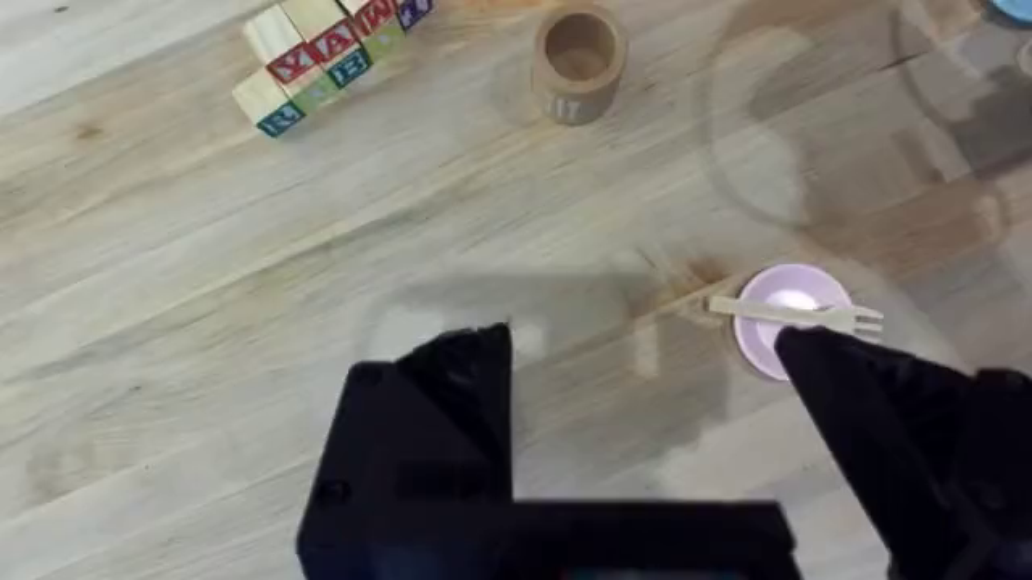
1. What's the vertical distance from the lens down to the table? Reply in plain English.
The camera is at 41.2 centimeters.
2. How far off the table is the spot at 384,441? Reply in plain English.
Its height is 30.6 centimeters.
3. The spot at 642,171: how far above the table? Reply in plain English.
Its height is 0.0 centimeters.
